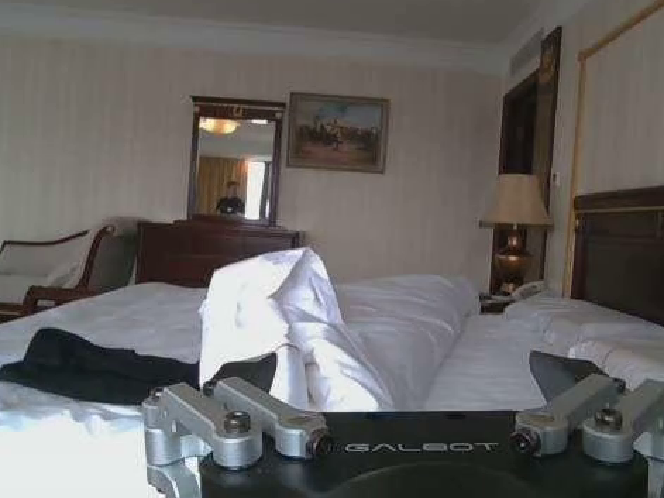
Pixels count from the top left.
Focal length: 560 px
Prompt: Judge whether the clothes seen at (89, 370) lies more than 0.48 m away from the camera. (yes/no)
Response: Yes

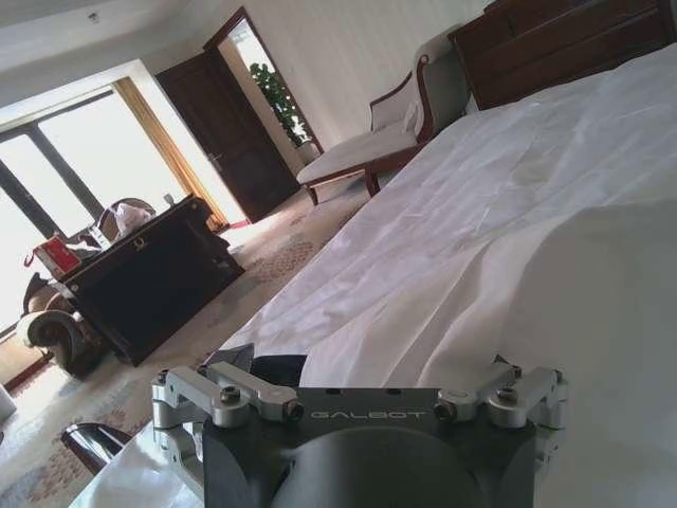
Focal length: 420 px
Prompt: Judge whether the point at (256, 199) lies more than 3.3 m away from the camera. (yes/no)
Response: Yes

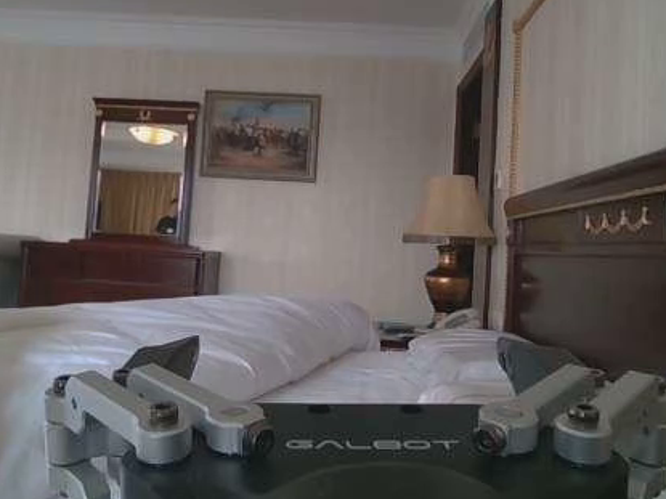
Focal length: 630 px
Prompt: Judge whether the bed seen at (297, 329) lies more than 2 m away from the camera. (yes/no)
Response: No

